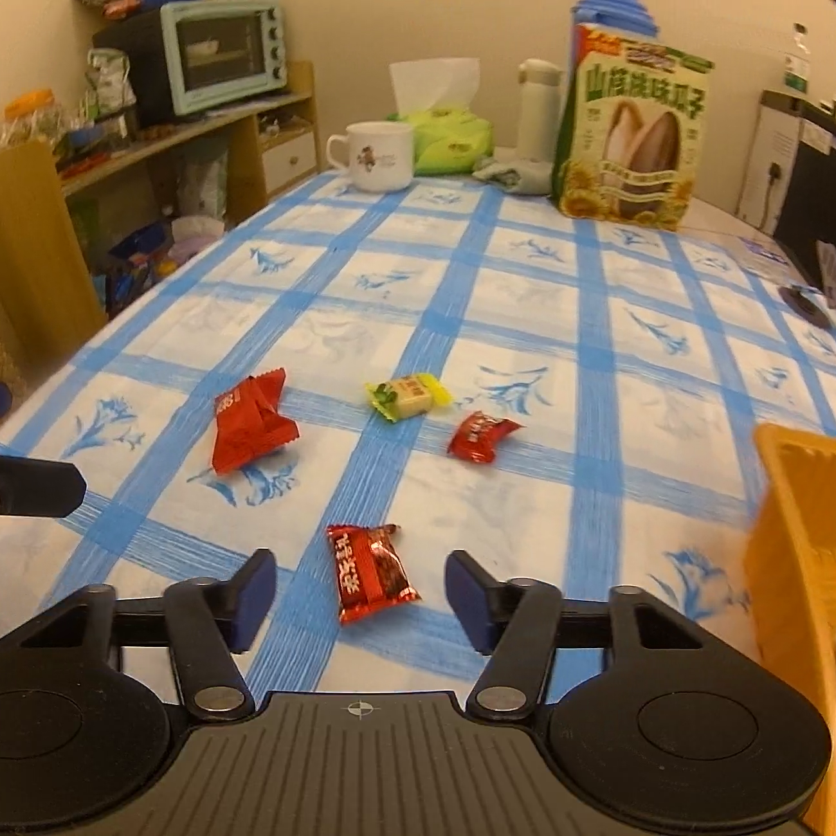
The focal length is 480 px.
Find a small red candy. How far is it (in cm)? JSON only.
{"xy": [481, 436], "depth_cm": 24.0}
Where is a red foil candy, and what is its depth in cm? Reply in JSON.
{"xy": [371, 572], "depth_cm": 19.3}
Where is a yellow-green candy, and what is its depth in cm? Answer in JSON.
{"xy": [408, 397], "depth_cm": 26.7}
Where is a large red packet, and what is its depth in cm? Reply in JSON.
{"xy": [249, 424], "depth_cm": 24.3}
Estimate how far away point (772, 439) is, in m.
0.161
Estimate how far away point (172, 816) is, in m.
0.036
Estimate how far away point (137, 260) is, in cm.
94.4
